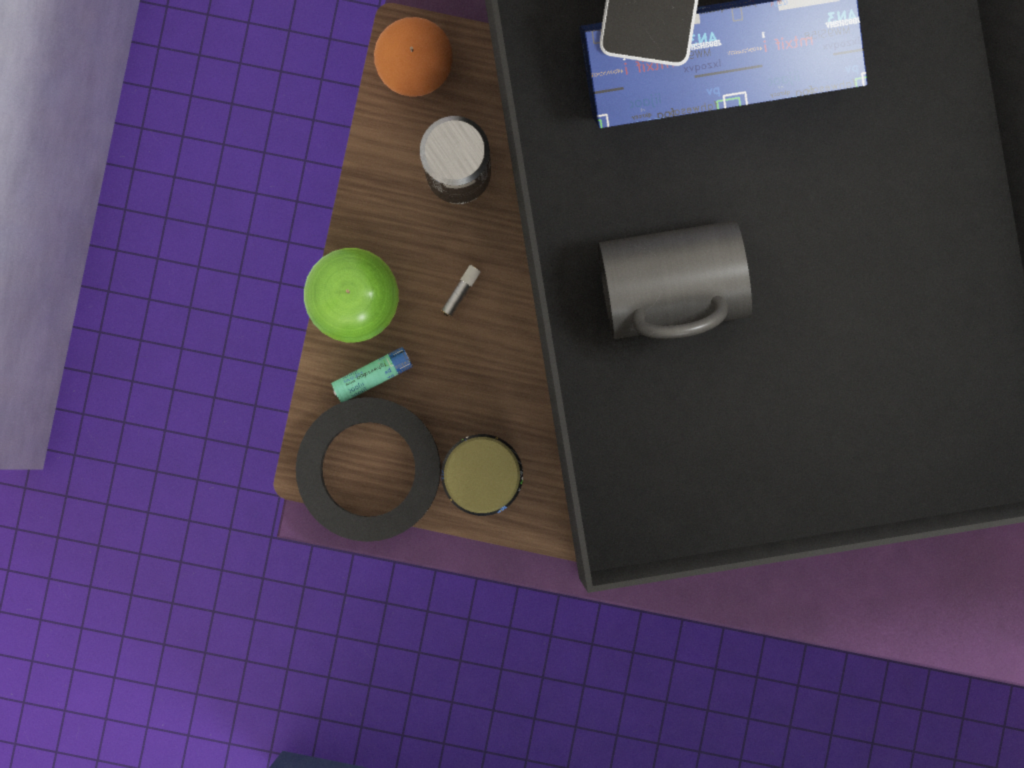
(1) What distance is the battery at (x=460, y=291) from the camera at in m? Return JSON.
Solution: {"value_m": 1.91}
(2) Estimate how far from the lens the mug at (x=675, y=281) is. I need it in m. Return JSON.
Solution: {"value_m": 1.84}
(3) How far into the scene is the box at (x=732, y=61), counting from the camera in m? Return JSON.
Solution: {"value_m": 1.85}
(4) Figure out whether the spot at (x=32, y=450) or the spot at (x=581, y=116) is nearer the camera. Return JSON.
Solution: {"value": "spot at (x=581, y=116)"}
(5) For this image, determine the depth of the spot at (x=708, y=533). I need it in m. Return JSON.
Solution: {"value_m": 1.91}
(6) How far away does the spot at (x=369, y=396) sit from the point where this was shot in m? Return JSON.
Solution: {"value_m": 1.91}
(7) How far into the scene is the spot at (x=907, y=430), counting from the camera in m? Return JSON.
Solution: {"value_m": 1.91}
